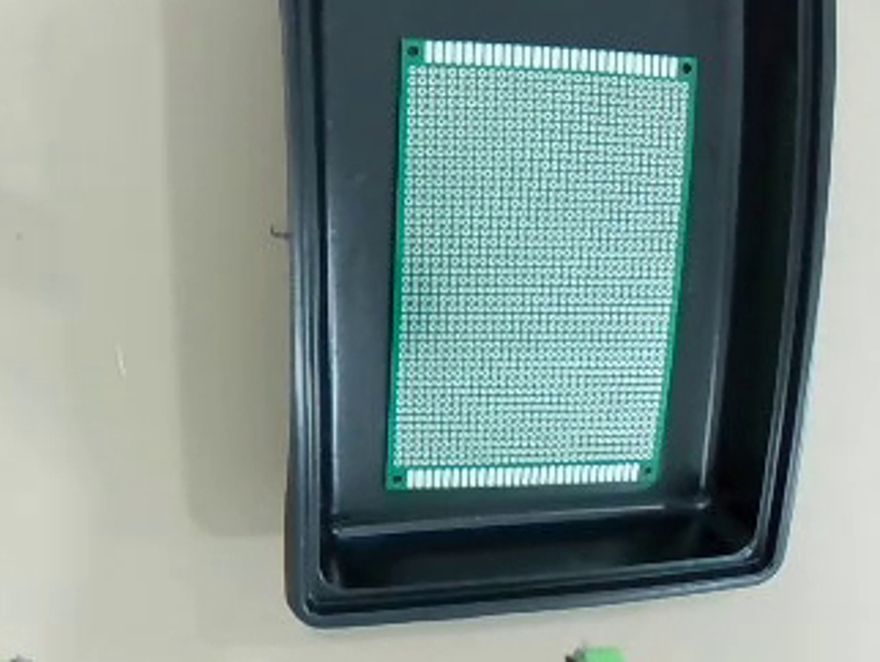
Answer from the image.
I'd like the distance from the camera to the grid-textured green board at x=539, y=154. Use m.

0.244 metres.

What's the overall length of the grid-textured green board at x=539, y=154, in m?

Roughly 0.119 metres.

